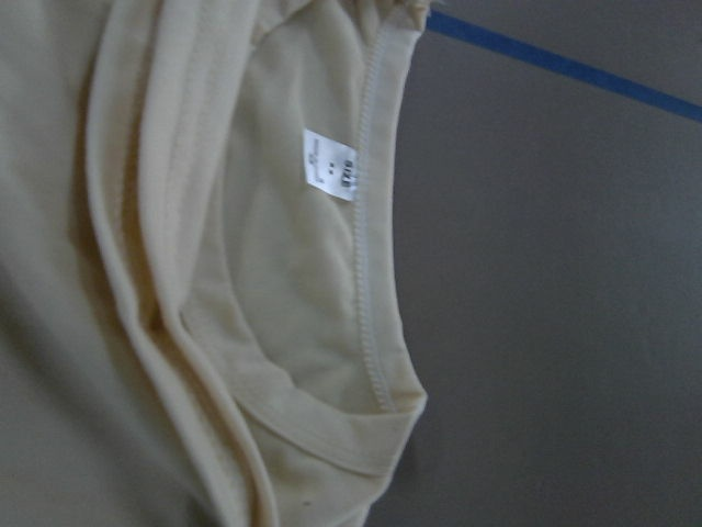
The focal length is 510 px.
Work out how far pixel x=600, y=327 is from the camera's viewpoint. Looks like 23.5 centimeters.
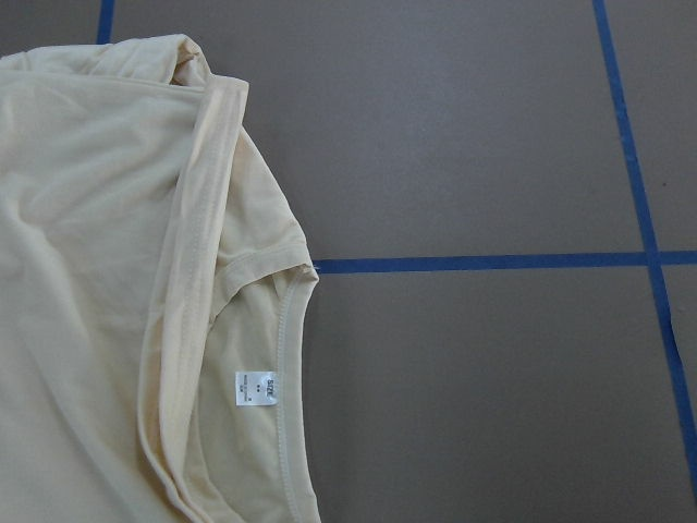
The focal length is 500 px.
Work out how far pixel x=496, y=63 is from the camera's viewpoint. Looks like 39.7 centimeters.
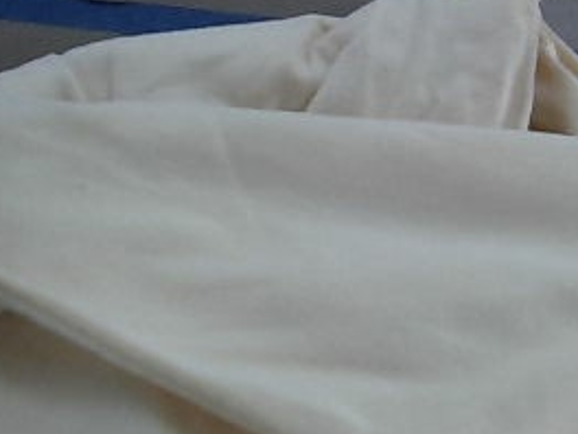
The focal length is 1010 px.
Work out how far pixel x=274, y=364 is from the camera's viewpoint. Looks like 18.8 centimeters.
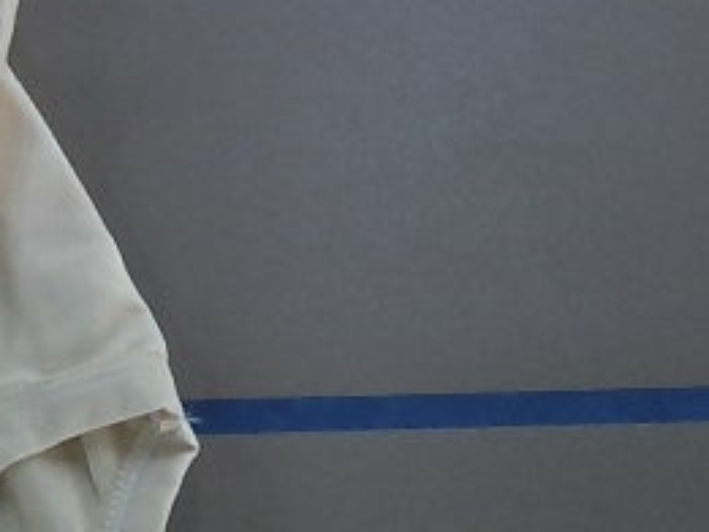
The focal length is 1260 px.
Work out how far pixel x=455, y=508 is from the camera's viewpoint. Looks like 33.5 centimeters.
